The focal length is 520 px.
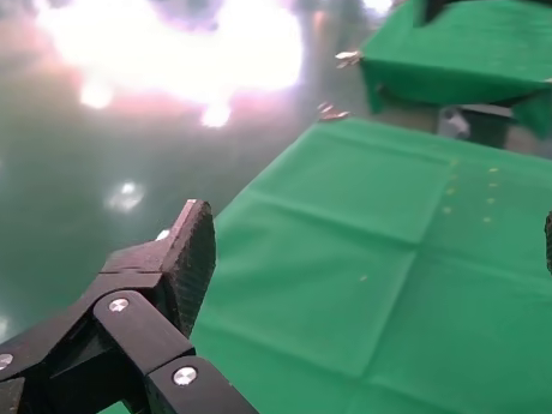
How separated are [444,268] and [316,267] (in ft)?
0.683

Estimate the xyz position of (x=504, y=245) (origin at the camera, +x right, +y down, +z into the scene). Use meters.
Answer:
(0.396, 0.067, 0.863)

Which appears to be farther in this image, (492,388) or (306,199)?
(306,199)

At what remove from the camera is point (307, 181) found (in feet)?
3.335

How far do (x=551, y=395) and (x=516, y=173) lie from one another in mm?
542

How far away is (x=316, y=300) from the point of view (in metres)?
0.773

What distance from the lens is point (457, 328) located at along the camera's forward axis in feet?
2.374

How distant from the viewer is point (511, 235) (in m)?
0.882

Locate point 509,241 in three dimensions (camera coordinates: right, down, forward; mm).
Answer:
(408, 61, 870)

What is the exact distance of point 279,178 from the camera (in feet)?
3.363

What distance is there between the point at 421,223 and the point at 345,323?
0.275m

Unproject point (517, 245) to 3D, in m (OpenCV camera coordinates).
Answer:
(0.420, 0.067, 0.863)

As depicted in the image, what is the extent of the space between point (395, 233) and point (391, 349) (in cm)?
25.1

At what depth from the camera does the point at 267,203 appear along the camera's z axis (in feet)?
3.147

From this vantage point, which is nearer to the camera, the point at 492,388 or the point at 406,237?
the point at 492,388

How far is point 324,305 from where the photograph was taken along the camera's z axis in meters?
0.764

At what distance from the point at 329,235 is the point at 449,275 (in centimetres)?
20.9

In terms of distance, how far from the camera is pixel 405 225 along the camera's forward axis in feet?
2.983

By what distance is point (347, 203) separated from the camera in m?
0.962

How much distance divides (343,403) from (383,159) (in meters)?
0.582
